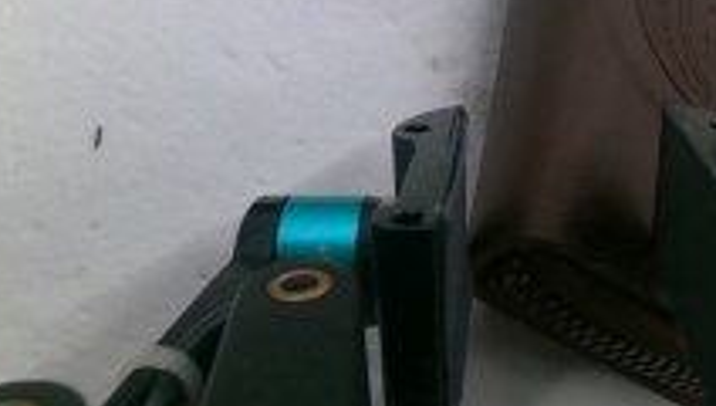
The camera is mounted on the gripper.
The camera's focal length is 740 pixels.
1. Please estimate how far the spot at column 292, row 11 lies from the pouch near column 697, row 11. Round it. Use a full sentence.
distance from the spot at column 292, row 11 to the pouch near column 697, row 11 is roughly 7 centimeters
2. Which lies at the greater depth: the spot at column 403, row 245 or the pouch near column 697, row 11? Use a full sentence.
From the camera's viewpoint, the farther of the spot at column 403, row 245 and the pouch near column 697, row 11 is the pouch near column 697, row 11.
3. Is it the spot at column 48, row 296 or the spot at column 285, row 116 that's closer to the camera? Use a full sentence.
In the comparison between the spot at column 48, row 296 and the spot at column 285, row 116, the closer to the camera is the spot at column 48, row 296.
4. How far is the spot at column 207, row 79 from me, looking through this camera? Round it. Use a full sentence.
In this image, the depth of the spot at column 207, row 79 is roughly 12 centimeters.
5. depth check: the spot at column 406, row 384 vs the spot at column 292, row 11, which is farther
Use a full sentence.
Given the spot at column 406, row 384 and the spot at column 292, row 11, the farther one from the lens is the spot at column 292, row 11.
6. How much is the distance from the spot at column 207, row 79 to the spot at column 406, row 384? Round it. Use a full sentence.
The actual distance between the spot at column 207, row 79 and the spot at column 406, row 384 is close to 6 centimeters.
